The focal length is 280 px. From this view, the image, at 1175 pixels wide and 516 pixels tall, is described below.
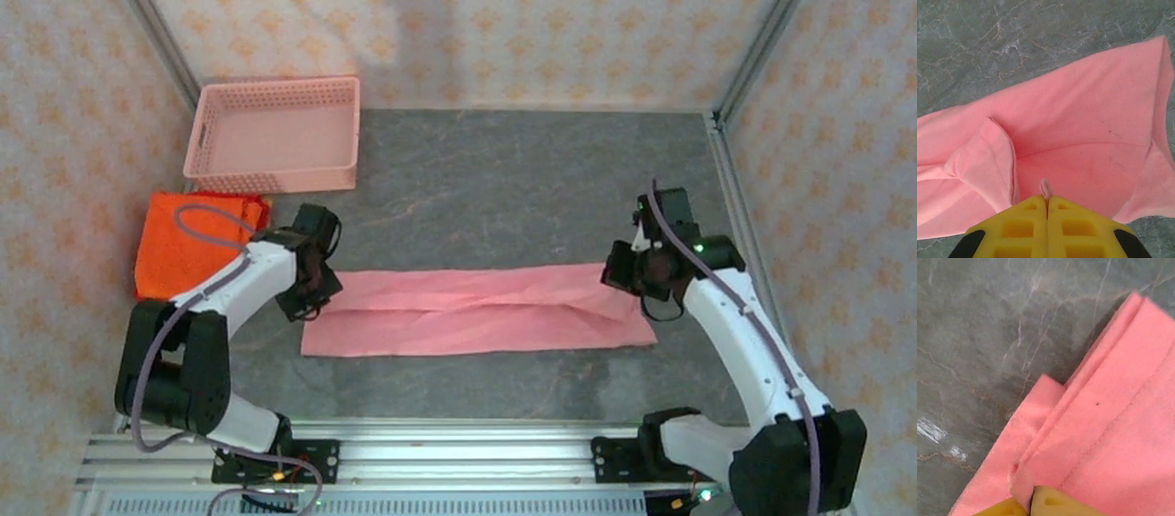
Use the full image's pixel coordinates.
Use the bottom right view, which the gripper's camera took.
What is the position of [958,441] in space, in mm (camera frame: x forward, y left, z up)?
(122, 39, -24)

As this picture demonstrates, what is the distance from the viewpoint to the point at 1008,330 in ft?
0.374

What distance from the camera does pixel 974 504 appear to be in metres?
0.120

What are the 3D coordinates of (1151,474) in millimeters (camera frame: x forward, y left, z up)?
(121, -45, -37)

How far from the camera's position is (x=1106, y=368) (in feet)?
0.365

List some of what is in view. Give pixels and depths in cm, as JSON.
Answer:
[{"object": "pink t-shirt", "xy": [1143, 428], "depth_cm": 11.6}]

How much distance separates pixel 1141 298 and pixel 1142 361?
0.96 inches

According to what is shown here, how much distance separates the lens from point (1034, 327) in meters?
0.114

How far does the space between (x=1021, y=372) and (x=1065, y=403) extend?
0.073 ft

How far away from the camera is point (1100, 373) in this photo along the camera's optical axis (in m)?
0.111

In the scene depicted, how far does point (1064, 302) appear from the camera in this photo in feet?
0.370

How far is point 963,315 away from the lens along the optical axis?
0.112 meters

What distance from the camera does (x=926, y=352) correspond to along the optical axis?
114 mm

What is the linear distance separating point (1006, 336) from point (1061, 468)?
5.8cm
